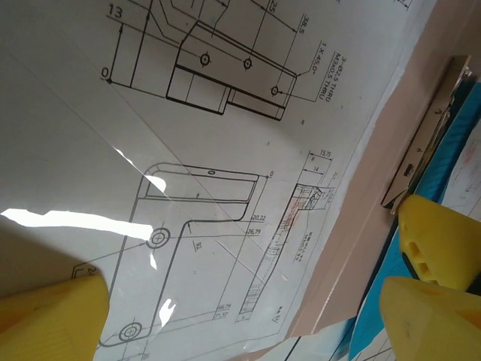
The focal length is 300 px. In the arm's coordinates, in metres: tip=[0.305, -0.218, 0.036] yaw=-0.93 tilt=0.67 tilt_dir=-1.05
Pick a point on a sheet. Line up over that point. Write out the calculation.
Sheet: at (181, 147)
Spot straight below the gripper: (203, 249)
Offset right in the image: about -0.005 m
Offset up in the image: about 0.042 m
Image right, in the arm's axes = (cos(yaw), sin(yaw)) = (cos(-0.93), sin(-0.93)) = (0.598, -0.802)
Image up, in the arm's axes = (-sin(yaw), cos(yaw)) = (0.802, 0.598)
Move = offset right * image right + offset up * image up = -0.005 * (0.598, -0.802) + 0.042 * (0.802, 0.598) = (0.031, 0.029) m
Target = tip + move = (0.305, -0.218) + (0.031, 0.029) = (0.336, -0.189) m
Distance to move = sqrt(0.031^2 + 0.029^2) = 0.042 m
Lined up before the move (within 0.02 m)? 0.042 >= 0.02, so no
